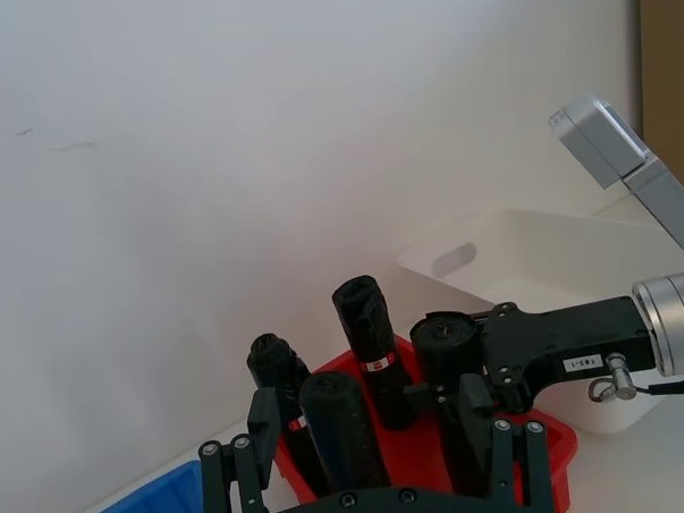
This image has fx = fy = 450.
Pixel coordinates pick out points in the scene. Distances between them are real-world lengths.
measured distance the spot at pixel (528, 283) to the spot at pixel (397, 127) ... 0.283 m
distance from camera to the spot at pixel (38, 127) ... 0.404 m
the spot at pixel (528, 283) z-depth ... 0.624 m
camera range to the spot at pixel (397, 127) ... 0.579 m
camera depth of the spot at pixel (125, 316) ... 0.463 m
